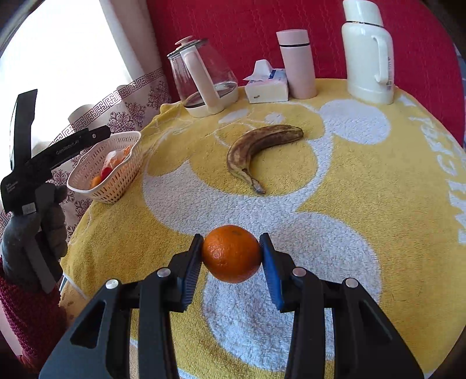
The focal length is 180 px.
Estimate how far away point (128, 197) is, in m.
0.269
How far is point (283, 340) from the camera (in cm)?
9.2
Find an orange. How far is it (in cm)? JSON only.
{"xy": [232, 255], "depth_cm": 9.9}
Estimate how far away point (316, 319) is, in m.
0.047
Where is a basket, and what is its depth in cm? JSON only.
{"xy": [112, 188], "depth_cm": 25.1}
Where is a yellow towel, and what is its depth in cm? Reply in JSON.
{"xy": [364, 199], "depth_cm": 14.6}
